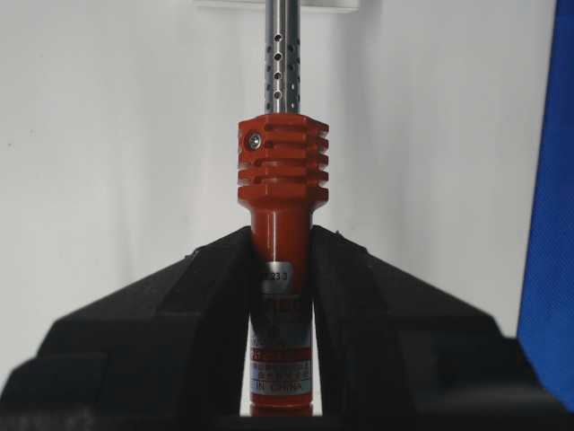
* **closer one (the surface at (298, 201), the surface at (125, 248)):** the surface at (298, 201)
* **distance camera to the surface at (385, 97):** 221 millimetres
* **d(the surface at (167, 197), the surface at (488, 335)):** 157 millimetres
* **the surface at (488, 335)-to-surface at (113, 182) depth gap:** 134 millimetres
